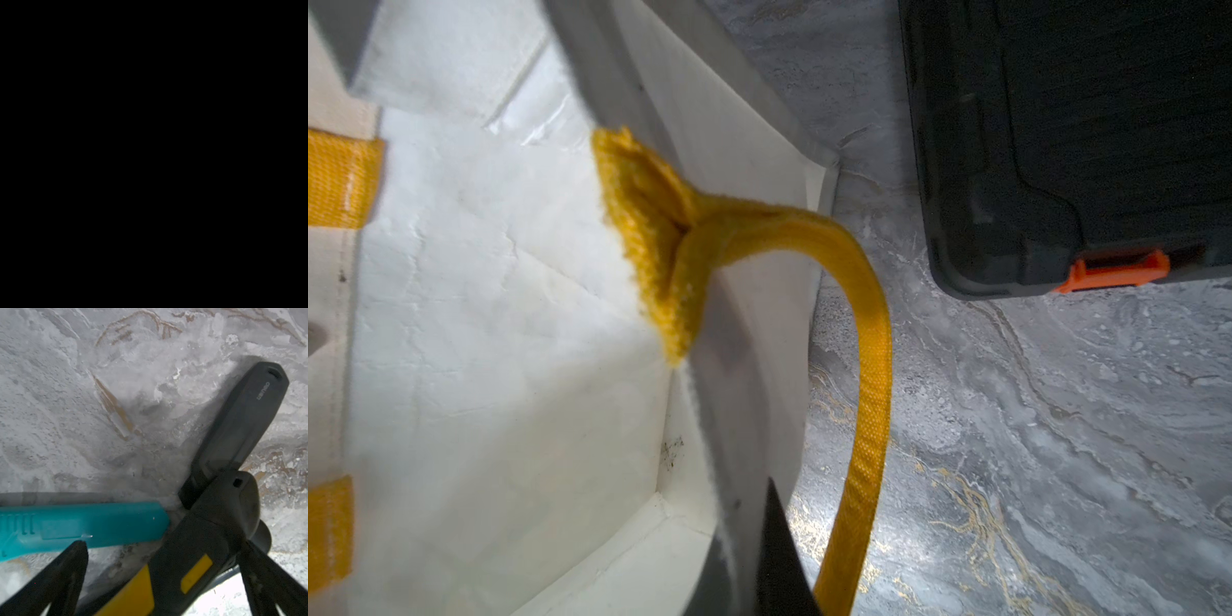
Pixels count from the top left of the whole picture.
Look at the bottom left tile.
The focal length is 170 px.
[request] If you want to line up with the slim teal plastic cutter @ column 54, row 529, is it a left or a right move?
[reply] left
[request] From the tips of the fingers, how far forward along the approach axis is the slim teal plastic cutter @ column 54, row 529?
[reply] 16 mm
